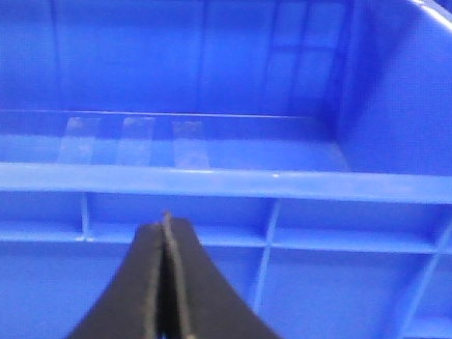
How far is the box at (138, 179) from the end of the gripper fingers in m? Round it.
0.05
